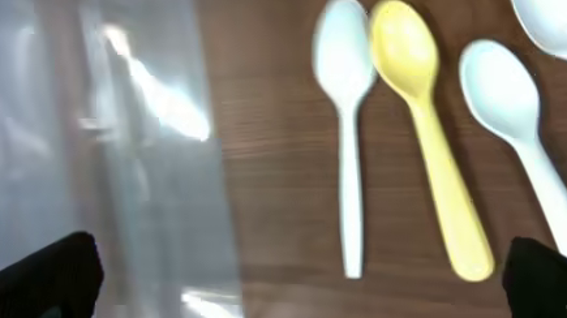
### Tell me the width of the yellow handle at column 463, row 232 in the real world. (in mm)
18

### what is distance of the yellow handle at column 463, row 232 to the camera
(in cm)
23.0

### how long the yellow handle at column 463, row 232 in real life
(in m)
0.104

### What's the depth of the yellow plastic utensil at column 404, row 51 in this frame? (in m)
0.238

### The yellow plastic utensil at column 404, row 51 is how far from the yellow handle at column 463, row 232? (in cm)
10.5

